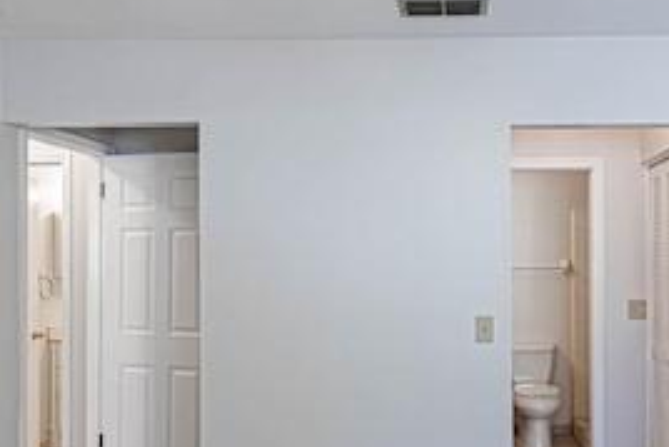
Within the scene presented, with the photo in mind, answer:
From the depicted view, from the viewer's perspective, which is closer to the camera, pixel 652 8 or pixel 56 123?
pixel 652 8

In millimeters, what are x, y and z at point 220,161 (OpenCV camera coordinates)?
(-479, -271, 3434)

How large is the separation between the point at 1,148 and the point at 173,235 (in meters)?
1.02

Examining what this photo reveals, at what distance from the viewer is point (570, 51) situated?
3231 millimetres

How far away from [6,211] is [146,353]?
116 cm

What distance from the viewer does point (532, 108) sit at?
324 centimetres

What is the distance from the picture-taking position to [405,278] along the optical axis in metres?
3.28

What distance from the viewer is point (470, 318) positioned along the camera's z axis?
323cm

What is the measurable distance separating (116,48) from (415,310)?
1.76 m

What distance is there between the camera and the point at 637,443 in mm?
4359

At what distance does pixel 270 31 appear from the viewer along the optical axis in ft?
10.9

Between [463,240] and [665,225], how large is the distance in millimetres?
1486

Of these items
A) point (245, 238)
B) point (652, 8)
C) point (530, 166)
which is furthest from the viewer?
point (530, 166)

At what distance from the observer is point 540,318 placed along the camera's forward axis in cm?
586

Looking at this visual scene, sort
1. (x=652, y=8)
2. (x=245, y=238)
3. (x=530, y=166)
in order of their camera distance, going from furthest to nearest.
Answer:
(x=530, y=166) > (x=245, y=238) > (x=652, y=8)

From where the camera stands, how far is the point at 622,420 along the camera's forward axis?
4.38 metres

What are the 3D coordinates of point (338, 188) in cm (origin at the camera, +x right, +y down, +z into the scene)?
(3, -15, 334)

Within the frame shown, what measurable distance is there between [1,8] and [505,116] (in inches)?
81.3

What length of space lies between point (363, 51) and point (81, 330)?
248cm

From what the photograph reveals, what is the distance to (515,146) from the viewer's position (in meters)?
4.58

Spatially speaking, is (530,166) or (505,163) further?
(530,166)

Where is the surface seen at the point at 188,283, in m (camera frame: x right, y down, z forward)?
(-0.78, 0.34, 4.28)

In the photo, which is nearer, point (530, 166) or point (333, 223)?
point (333, 223)
